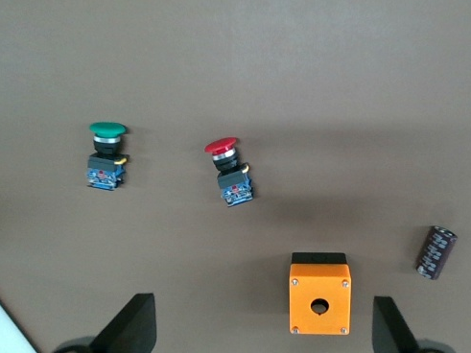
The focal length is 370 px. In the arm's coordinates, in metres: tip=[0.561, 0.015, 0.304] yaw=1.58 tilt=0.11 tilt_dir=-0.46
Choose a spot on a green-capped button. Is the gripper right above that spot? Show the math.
Green-capped button: at (103, 129)
Going straight down, the gripper lands at: (293, 166)
Offset right in the image ≈ -0.219 m
Offset up in the image ≈ 0.050 m
Image right, in the arm's axes = (cos(yaw), sin(yaw)) = (cos(1.58), sin(1.58)) = (-0.009, 1.000)
Image up, in the arm's axes = (-sin(yaw), cos(yaw)) = (-1.000, -0.009)
Move = offset right * image right + offset up * image up = -0.219 * (-0.009, 1.000) + 0.050 * (-1.000, -0.009) = (-0.048, -0.219) m
Goal = tip + move = (0.561, 0.015) + (-0.048, -0.219) = (0.513, -0.204) m
Distance to move = sqrt((-0.048)^2 + (-0.219)^2) = 0.224 m
Lined up (within 0.02 m)? 0.224 >= 0.02, so no
